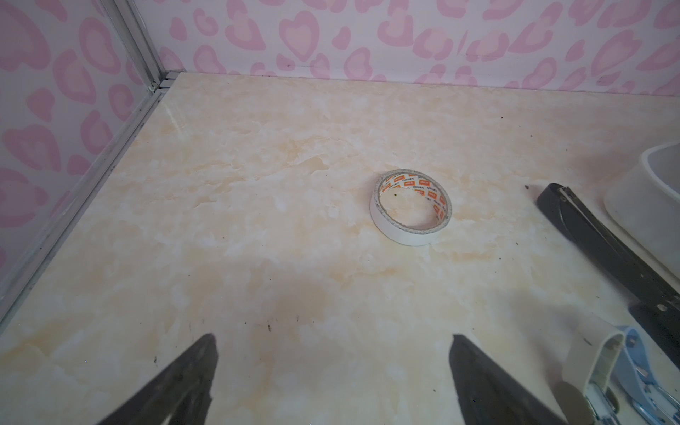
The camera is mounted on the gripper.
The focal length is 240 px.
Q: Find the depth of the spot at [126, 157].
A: about 32.7 cm
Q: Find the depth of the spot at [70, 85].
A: about 34.1 cm
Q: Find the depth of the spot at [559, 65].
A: about 48.0 cm
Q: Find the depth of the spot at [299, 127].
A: about 37.9 cm
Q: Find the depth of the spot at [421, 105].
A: about 43.0 cm
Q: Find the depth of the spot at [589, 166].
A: about 35.9 cm
